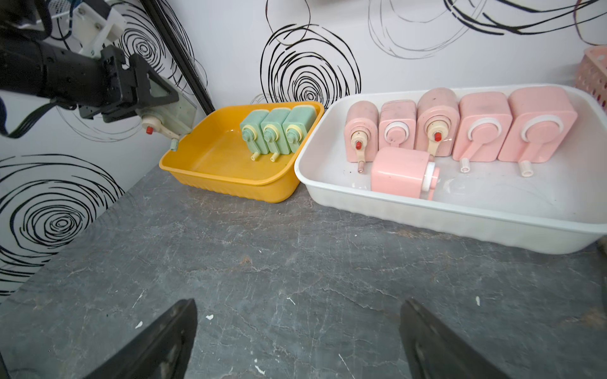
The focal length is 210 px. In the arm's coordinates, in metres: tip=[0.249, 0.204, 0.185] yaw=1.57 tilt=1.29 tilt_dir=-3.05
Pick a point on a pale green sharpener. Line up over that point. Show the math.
Pale green sharpener: pixel (251, 132)
Spot straight below the gripper: (350, 376)
Error right in the picture ~ -0.138 m
Error up in the picture ~ 0.379 m
Picture right, in the arm's axes = (cos(yaw), sin(yaw)) = (cos(1.57), sin(1.57)) = (0.001, 1.000)
Picture up, in the arm's axes = (-sin(yaw), cos(yaw)) = (-1.000, 0.001)
Move = error right * picture right + error up * picture up = -0.138 * (0.001, 1.000) + 0.379 * (-1.000, 0.001) = (-0.379, -0.138) m
New position = tip + move = (0.249, 0.204) + (-0.379, -0.138) = (-0.130, 0.066) m
Length of the move = sqrt((-0.379)**2 + (-0.138)**2) = 0.403 m
Lined up to begin with (within 0.02 m)? 0.403 >= 0.02, so no
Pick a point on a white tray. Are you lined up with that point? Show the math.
White tray: pixel (473, 198)
Spot straight below the gripper: (350, 376)
Error right in the picture ~ 0.199 m
Error up in the picture ~ 0.174 m
Picture right, in the arm's axes = (cos(yaw), sin(yaw)) = (cos(1.57), sin(1.57)) = (0.001, 1.000)
Picture up, in the arm's axes = (-sin(yaw), cos(yaw)) = (-1.000, 0.001)
Move = error right * picture right + error up * picture up = 0.199 * (0.001, 1.000) + 0.174 * (-1.000, 0.001) = (-0.174, 0.199) m
New position = tip + move = (0.249, 0.204) + (-0.174, 0.199) = (0.075, 0.403) m
Length of the move = sqrt((-0.174)**2 + 0.199**2) = 0.264 m
Lined up (within 0.02 m)? 0.264 >= 0.02, so no
